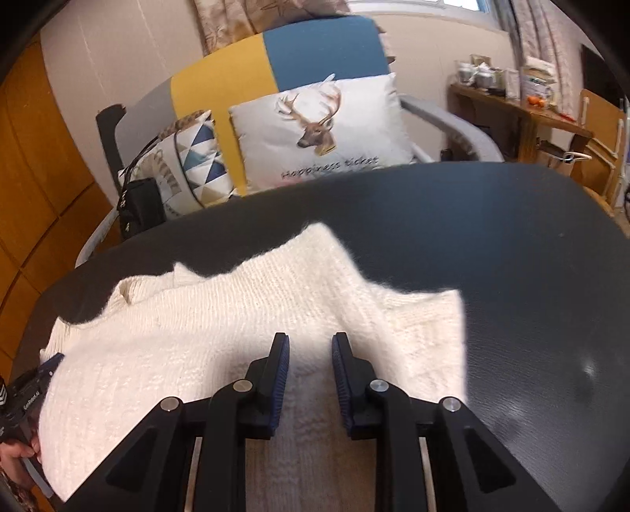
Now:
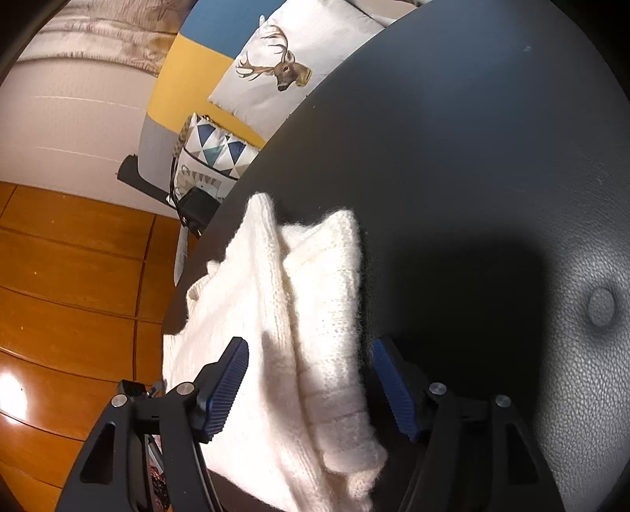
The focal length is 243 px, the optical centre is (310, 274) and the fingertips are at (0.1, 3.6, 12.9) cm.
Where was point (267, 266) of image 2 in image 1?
[362, 310]
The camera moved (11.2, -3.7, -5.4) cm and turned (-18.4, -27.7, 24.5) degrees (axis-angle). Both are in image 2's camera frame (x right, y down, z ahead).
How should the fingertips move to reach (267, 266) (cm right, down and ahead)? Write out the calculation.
Match in image 1: (362, 310)
Lens distortion: small
Without the rotation = (362, 310) rotated by (18.4, 27.7, -24.5) degrees = (508, 167)
Shift in x = 508 − 267 = 241 px
Pixels from centre = 508 − 310 = 198 px
Depth = (focal length × move right − pixels from centre × move ahead) ÷ shift = (243 × 11.2 − 198 × (-5.4)) ÷ 241 = (2721.6 − (-1069.2)) ÷ 241 = 3790.8 ÷ 241 = 15.7 cm
Right of the camera = (x − centre x) × depth ÷ focal length = (267 − 310) × 15.7 ÷ 243 = -2.8 cm
Down from the camera = (y − centre y) × depth ÷ focal length = (266 − 274) × 15.7 ÷ 243 = -0.5 cm
From the fingertips = (right, down, depth) − fingertips = (-2.8, -0.5, 15.7) − (0.1, 3.6, 12.9) = (-2.9, -4.1, 2.8) cm
Between the fingers? no
